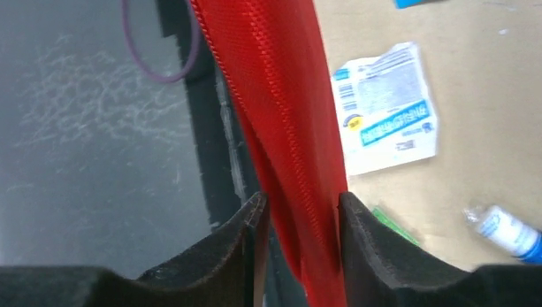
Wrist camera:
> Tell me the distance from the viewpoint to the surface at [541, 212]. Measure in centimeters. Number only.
32.5
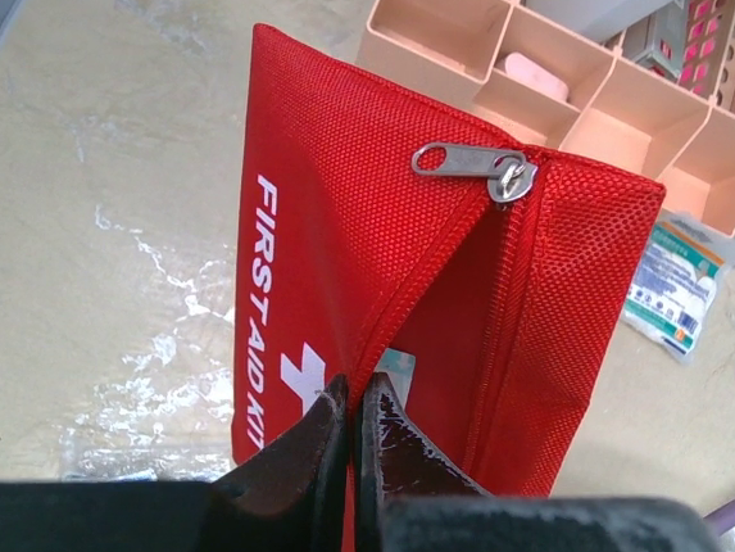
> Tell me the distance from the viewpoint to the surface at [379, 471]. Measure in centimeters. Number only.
8.1
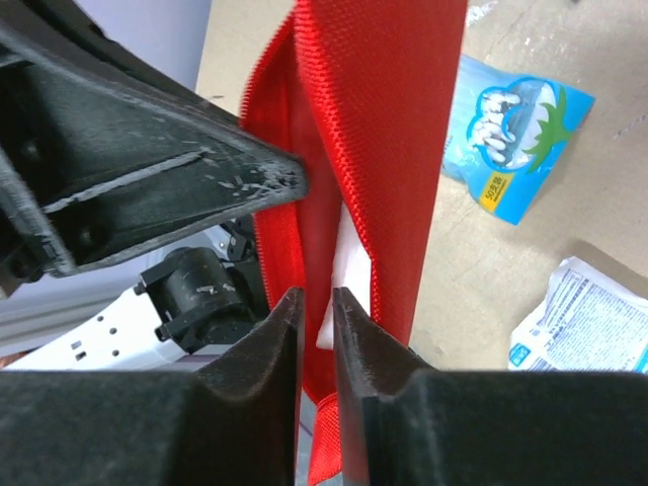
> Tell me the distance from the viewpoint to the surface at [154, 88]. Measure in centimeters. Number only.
13.1
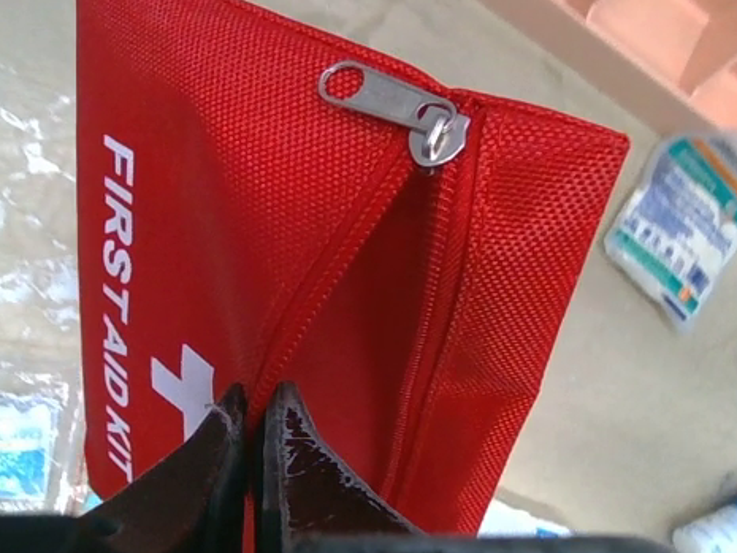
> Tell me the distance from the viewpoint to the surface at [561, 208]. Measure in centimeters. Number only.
11.7
